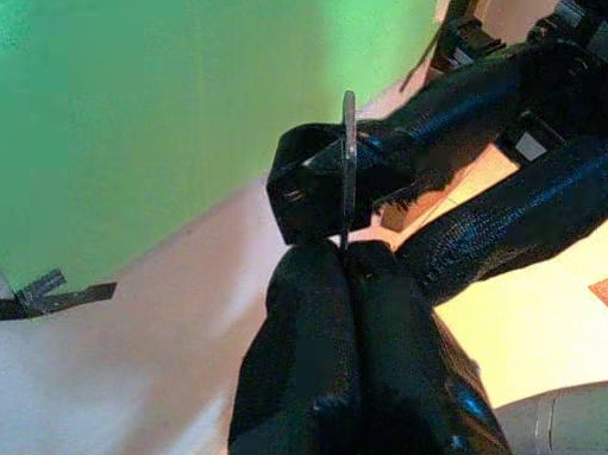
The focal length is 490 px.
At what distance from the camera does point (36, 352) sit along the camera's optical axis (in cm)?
34.4

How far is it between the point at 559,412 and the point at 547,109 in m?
0.336

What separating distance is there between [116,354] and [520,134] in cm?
39.6

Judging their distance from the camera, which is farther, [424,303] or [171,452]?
[171,452]

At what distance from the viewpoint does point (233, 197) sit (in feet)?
1.470

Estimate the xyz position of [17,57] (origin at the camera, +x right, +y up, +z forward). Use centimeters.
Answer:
(-13.7, 8.1, 22.9)

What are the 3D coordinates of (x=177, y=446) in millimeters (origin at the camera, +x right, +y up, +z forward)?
(-182, -316, 696)

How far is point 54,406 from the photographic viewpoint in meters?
0.398

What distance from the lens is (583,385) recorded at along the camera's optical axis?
1.278 feet

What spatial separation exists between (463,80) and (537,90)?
0.026 metres

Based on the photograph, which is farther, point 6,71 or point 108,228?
point 108,228

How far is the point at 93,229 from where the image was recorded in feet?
1.060

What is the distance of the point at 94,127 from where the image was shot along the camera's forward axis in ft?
0.924

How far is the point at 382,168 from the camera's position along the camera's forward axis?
0.346ft

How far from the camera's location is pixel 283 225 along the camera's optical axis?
11.1cm

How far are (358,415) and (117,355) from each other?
0.419 meters

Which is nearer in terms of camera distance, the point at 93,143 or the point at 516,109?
the point at 516,109
